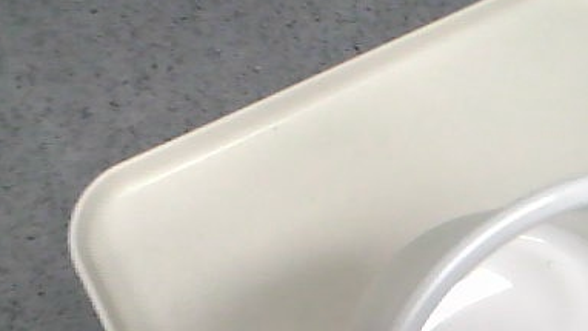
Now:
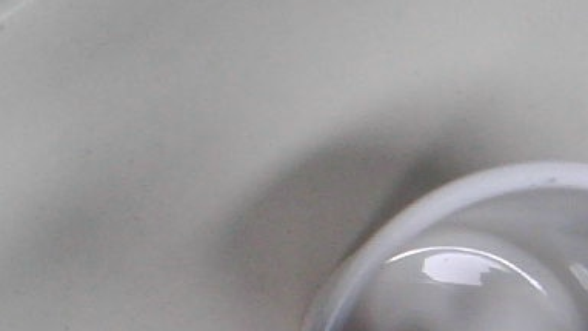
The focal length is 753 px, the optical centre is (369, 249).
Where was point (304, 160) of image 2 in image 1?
[436, 218]
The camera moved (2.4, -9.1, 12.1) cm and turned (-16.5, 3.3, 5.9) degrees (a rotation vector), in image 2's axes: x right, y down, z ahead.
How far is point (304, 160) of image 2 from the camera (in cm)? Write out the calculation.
Match in image 1: (436, 218)
Lens distortion: small
Without the rotation = (436, 218) rotated by (16.5, -3.3, -5.9) degrees = (379, -12)
Disparity in y = -12 − 160 = -172 px
Pixels from centre = -12 − 249 = -261 px
Depth = (focal length × move down − pixels from centre × move ahead) ÷ disparity = (753 × (-9.1) − (-261) × 12.1) ÷ (-172) = (-6852.3 − (-3158.1)) ÷ (-172) = -3694.2 ÷ (-172) = 21.5 cm
